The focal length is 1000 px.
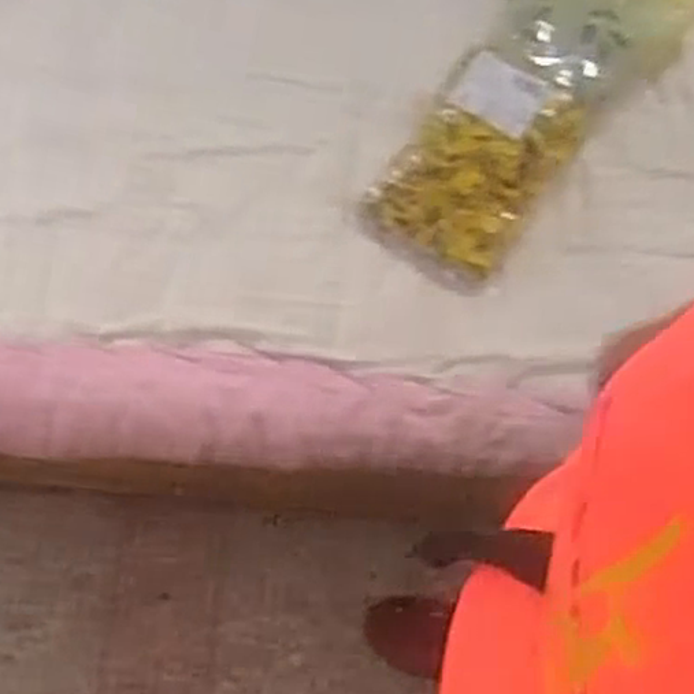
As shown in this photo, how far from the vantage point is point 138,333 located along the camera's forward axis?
0.93 metres

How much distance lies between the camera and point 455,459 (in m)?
0.91

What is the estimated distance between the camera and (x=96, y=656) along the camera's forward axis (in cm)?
131.8

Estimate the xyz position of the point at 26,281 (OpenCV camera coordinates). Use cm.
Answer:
(-30.1, -6.2, 94.4)

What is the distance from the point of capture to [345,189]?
968 mm

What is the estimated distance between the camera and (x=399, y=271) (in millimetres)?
934

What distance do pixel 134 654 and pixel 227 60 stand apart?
2.520ft

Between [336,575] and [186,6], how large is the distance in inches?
29.08

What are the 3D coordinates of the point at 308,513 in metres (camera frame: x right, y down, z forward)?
(-0.051, 0.224, 1.354)

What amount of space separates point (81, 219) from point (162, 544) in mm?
550

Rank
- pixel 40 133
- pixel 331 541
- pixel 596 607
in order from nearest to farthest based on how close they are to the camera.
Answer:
pixel 596 607 < pixel 40 133 < pixel 331 541

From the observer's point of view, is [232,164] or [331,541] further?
[331,541]

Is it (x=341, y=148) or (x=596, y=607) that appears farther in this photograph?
(x=341, y=148)

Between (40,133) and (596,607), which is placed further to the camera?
(40,133)

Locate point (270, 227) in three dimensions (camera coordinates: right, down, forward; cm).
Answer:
(-7.3, -11.5, 95.6)

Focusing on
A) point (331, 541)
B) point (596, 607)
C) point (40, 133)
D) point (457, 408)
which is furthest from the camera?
point (331, 541)

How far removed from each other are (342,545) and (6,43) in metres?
0.74

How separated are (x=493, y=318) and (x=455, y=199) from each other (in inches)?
4.50

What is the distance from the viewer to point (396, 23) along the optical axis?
1.02 m

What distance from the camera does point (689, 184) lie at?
0.95 meters

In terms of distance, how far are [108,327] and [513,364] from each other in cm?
37.6

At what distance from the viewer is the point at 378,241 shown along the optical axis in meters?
0.95

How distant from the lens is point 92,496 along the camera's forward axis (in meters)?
1.37
